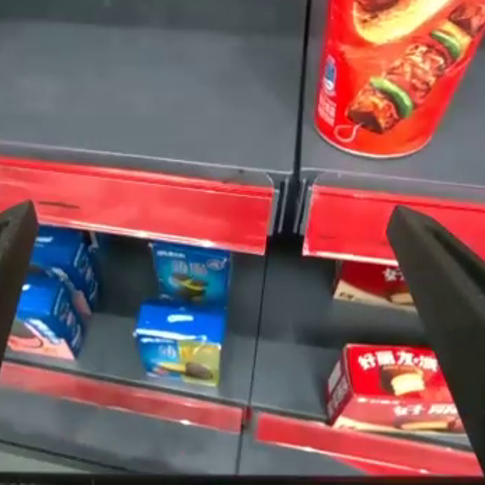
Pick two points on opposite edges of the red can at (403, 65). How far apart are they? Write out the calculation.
Real size ≈ 6.5 cm
Edge pixels: (321, 57), (465, 71)
Size in the image = √((465 - 321)² + (71 - 57)²) = 145 px
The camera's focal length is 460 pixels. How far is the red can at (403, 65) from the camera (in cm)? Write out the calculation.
Distance from the camera = focal length × real size / size in the image = 460 × 6.5 / 145 = 20.6 cm
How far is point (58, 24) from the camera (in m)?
0.35
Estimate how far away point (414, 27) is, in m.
0.19
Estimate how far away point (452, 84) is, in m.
0.22
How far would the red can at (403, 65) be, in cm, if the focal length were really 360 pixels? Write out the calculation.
Distance from the camera = focal length × real size / size in the image = 360 × 6.5 / 145 = 16.1 cm
